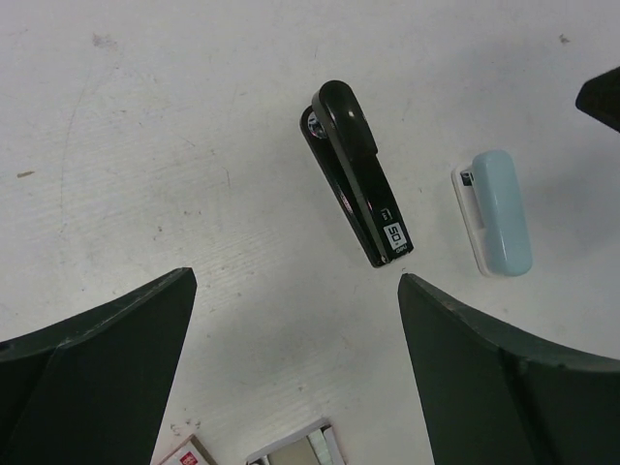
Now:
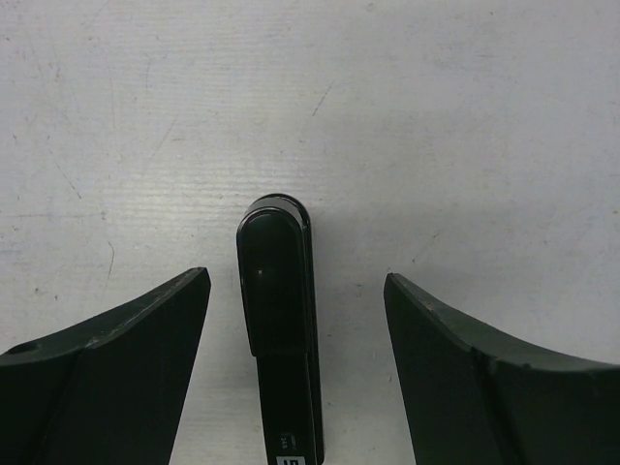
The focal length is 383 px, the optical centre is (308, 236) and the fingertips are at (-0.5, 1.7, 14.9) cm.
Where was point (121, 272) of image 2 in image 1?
[236, 182]
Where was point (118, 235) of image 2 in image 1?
[227, 161]
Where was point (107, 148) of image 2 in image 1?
[201, 112]
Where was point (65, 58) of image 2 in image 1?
[156, 68]
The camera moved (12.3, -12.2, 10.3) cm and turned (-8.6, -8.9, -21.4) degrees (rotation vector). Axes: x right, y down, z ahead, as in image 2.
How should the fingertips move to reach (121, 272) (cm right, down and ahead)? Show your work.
In image 1: (236, 182)
Lens distortion: small
Without the rotation = (236, 182) rotated by (8.6, 8.9, 21.4) degrees = (329, 112)
Disparity in x = 329 − 121 = 208 px
Pixels from centre = 329 − 308 = 21 px
Depth = (focal length × move right − pixels from centre × move ahead) / disparity = (383 × 12.3 − 21 × 10.3) / 208 = (4710.9 − 216.3) / 208 = 4494.6 / 208 = 21.6 cm
Right of the camera = (x − centre x) × depth / focal length = (121 − 308) × 21.6 / 383 = -10.5 cm
Down from the camera = (y − centre y) × depth / focal length = (272 − 236) × 21.6 / 383 = 2.0 cm
From the fingertips = (right, down, depth) − fingertips = (-10.5, 2.0, 21.6) − (-0.5, 1.7, 14.9) = (-10.0, 0.3, 6.7) cm
Between the fingers? no
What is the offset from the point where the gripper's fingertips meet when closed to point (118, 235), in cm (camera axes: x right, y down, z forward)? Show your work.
In image 1: (227, 161)
Lens distortion: small
Without the rotation = (227, 161) rotated by (8.6, 8.9, 21.4) degrees = (329, 87)
Disparity in x = 329 − 118 = 211 px
Pixels from centre = 329 − 308 = 21 px
Depth = (focal length × move right − pixels from centre × move ahead) / disparity = (383 × 12.3 − 21 × 10.3) / 211 = (4710.9 − 216.3) / 211 = 4494.6 / 211 = 21.3 cm
Right of the camera = (x − centre x) × depth / focal length = (118 − 308) × 21.3 / 383 = -10.6 cm
Down from the camera = (y − centre y) × depth / focal length = (235 − 236) × 21.3 / 383 = -0.1 cm
From the fingertips = (right, down, depth) − fingertips = (-10.6, -0.1, 21.3) − (-0.5, 1.7, 14.9) = (-10.1, -1.8, 6.4) cm
Between the fingers? no
